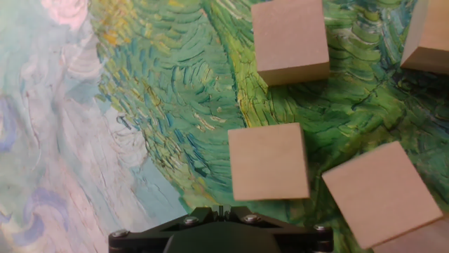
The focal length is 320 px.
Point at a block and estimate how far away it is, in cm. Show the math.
Location: (289, 29)
Opposite edges: (255, 45), (325, 37)
Span in the image = sqrt((325 - 255)^2 + (45 - 37)^2) = 70 px
True span ≈ 5.6 cm
Depth = focal length * true span / span in the image = 320 * 5.6 / 70 = 25.6 cm
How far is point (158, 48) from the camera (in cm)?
35.8
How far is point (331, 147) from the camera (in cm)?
29.2
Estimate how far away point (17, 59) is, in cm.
42.0
